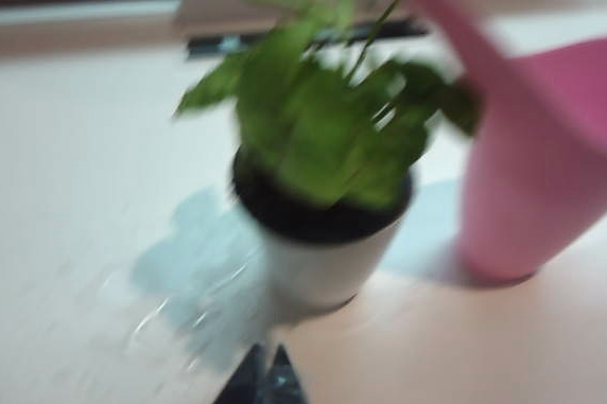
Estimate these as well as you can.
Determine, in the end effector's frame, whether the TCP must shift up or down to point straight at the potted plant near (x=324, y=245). down
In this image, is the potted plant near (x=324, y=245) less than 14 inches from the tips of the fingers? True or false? true
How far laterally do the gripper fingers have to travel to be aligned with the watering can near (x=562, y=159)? 6.4 inches to the right
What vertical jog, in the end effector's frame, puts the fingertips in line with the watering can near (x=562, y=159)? 2.4 inches down
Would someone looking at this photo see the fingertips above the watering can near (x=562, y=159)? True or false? false
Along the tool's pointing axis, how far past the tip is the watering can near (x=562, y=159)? 8.1 inches
